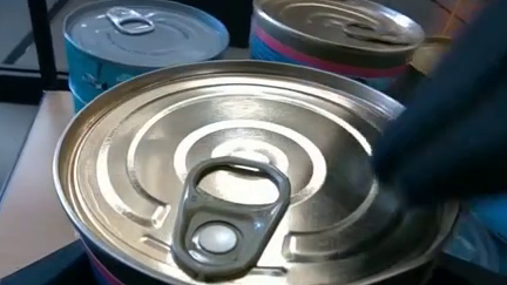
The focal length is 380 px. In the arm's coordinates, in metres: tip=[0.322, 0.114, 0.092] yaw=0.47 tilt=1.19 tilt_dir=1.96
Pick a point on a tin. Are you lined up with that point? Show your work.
Tin: at (241, 214)
Spot straight below the gripper: (245, 249)
Error right in the picture: about -0.010 m
Error up in the picture: about -0.017 m, ignoring height (the point only appears above the landing spot because of the viewpoint)
Picture right, in the arm's axes = (cos(yaw), sin(yaw)) = (cos(0.47), sin(0.47)) = (0.892, 0.453)
Picture up, in the arm's axes = (-sin(yaw), cos(yaw)) = (-0.453, 0.892)
Move = error right * picture right + error up * picture up = -0.010 * (0.892, 0.453) + (-0.017) * (-0.453, 0.892) = (-0.001, -0.020) m
New position = tip + move = (0.322, 0.114) + (-0.001, -0.020) = (0.321, 0.094) m
Distance to move = sqrt((-0.001)^2 + (-0.020)^2) = 0.02002 m
Lined up (within 0.02 m)? 0.02002 >= 0.02, so no
